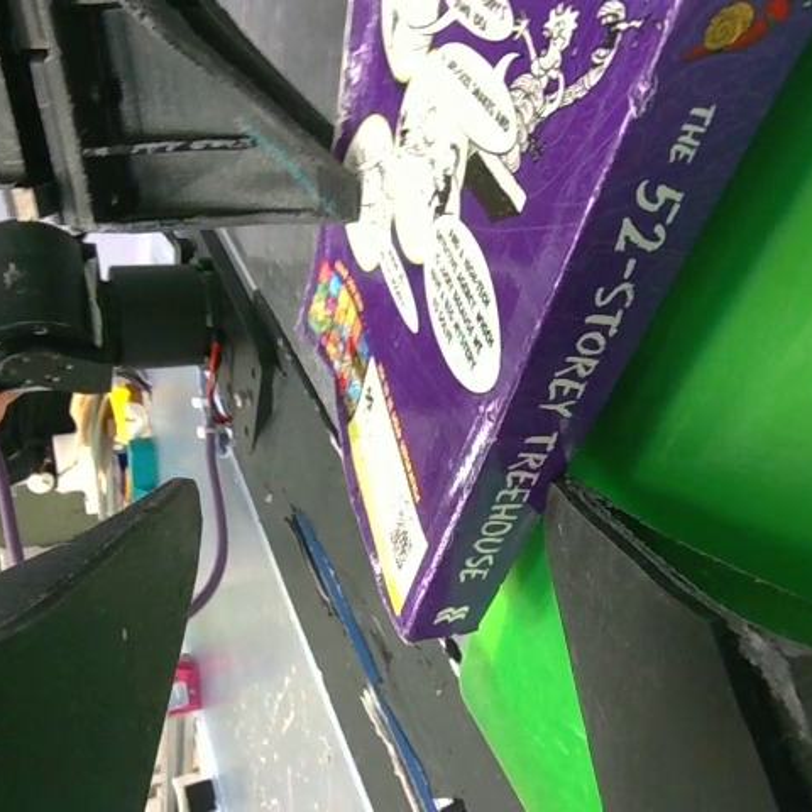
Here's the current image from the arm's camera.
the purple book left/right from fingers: Right: 0.029 meters
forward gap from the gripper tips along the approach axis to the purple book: 0.027 meters
